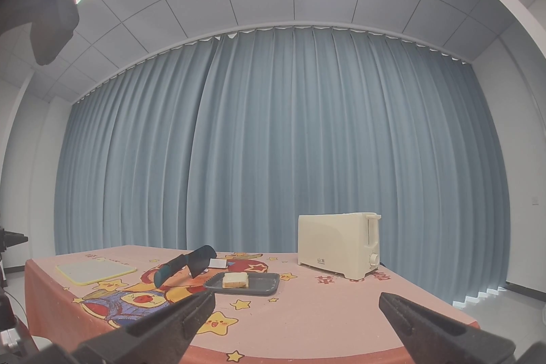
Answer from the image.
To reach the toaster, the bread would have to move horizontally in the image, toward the right.
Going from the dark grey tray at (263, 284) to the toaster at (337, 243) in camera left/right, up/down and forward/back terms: 173 millimeters to the right, 81 millimeters up and 60 millimeters forward.
